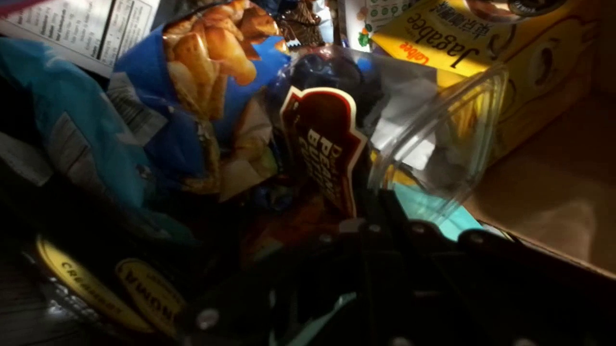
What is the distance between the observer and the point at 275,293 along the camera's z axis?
9.5cm

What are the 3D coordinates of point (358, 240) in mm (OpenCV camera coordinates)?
(16, 23, 123)

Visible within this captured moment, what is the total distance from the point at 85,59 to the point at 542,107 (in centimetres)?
32.3

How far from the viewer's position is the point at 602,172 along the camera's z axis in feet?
0.811

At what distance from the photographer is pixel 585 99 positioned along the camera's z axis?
0.946 ft

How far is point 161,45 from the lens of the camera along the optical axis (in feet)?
0.645

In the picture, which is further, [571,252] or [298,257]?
[571,252]

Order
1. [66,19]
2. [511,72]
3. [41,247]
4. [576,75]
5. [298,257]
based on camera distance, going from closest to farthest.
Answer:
1. [298,257]
2. [41,247]
3. [66,19]
4. [511,72]
5. [576,75]

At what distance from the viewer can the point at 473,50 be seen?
0.775 feet

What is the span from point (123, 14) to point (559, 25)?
0.918 ft

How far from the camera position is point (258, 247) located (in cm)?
29.5

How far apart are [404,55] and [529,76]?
3.40 inches

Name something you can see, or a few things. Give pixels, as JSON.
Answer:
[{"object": "clear plastic container", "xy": [332, 144]}]

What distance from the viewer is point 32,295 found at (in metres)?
0.286

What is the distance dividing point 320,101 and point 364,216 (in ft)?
0.216

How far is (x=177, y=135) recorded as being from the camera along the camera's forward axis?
0.203 m

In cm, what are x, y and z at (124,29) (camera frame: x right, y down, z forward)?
(-12.0, -9.3, 22.7)

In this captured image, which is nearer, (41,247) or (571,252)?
(41,247)
